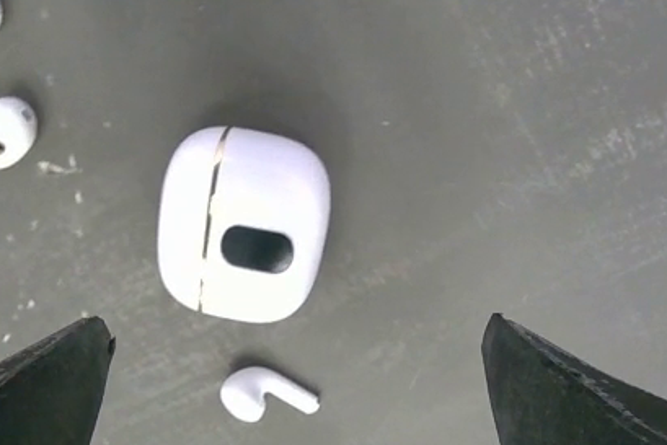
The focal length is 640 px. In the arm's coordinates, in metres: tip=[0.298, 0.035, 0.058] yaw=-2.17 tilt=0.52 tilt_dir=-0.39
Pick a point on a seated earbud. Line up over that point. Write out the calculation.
Seated earbud: at (243, 390)
Spot straight below the gripper: (307, 286)
Offset right in the image ≈ -0.021 m
Offset up in the image ≈ -0.044 m
Image right, in the arm's axes = (cos(yaw), sin(yaw)) = (cos(-2.17), sin(-2.17)) = (-0.564, -0.826)
Image up, in the arm's axes = (-sin(yaw), cos(yaw)) = (0.826, -0.564)
Move = offset right · image right + offset up · image up = -0.021 · (-0.564, -0.826) + (-0.044) · (0.826, -0.564) = (-0.024, 0.042) m
Target = tip + move = (0.298, 0.035) + (-0.024, 0.042) = (0.274, 0.077) m
Length of the move = √((-0.024)² + 0.042²) = 0.048 m
Lined up before the move (within 0.02 m)? 0.048 ≥ 0.02, so no
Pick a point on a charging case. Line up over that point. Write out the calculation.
Charging case: at (243, 206)
Spot straight below the gripper: (307, 286)
Offset right in the image ≈ -0.016 m
Offset up in the image ≈ 0.023 m
Image right, in the arm's axes = (cos(yaw), sin(yaw)) = (cos(-2.17), sin(-2.17)) = (-0.564, -0.826)
Image up, in the arm's axes = (-sin(yaw), cos(yaw)) = (0.826, -0.564)
Move = offset right · image right + offset up · image up = -0.016 · (-0.564, -0.826) + 0.023 · (0.826, -0.564) = (0.028, 0.000) m
Target = tip + move = (0.298, 0.035) + (0.028, 0.000) = (0.326, 0.035) m
Length of the move = √(0.028² + 0.000²) = 0.028 m
Lined up before the move (within 0.02 m)? 0.028 ≥ 0.02, so no
